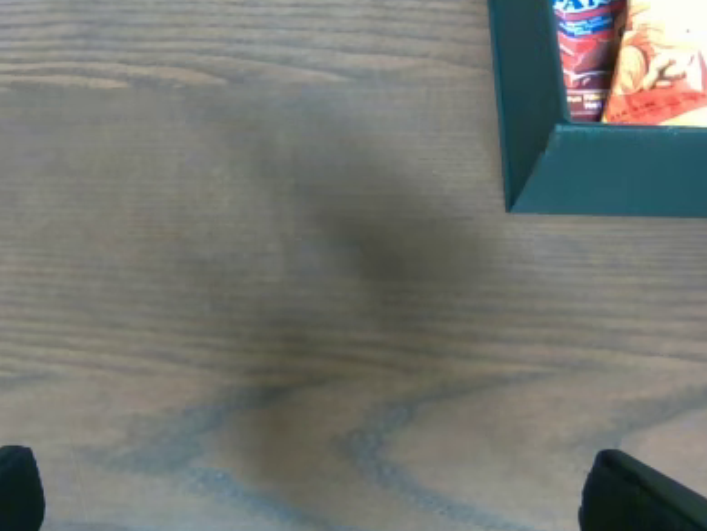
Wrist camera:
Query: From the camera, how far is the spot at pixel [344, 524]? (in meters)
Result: 0.262
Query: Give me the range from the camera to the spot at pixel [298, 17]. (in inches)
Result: 14.9
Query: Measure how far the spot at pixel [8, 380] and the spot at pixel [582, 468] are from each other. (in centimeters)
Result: 27.9
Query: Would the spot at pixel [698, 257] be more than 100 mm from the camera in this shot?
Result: Yes
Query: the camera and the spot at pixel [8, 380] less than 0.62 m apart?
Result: Yes
